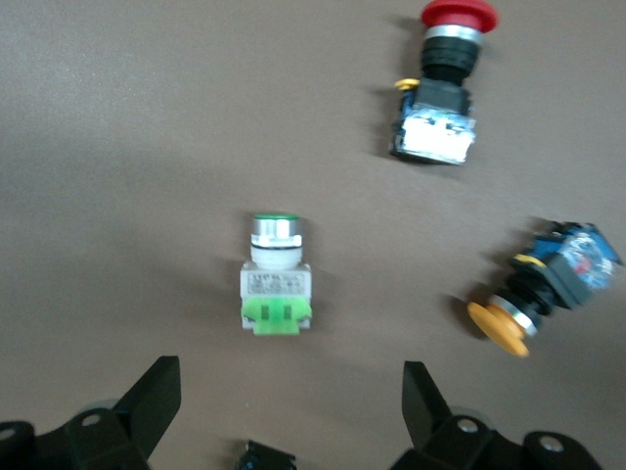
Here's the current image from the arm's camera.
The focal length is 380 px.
The straight-line distance between pixel x=375, y=211 and the green button at x=274, y=276 is 2.9 inches.
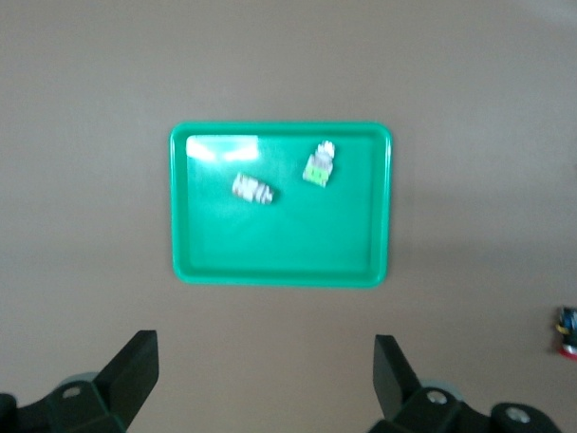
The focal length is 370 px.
The straight-line distance between the tray at x=282, y=127 and pixel x=509, y=15 is 14.7 inches.
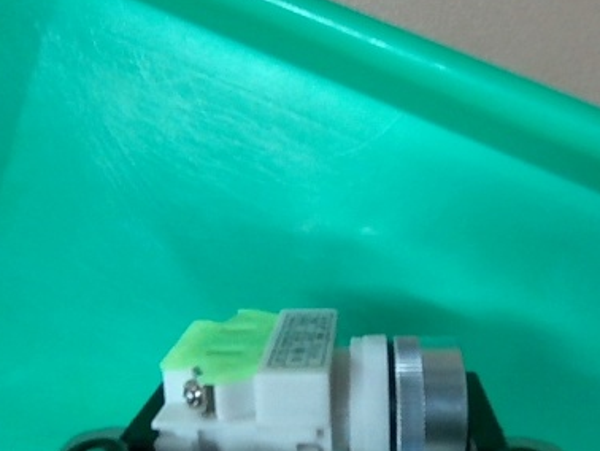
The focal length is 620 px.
The straight-line distance between the green tray at x=169, y=134 and the pale green button at x=302, y=405 is 4.6 inches.
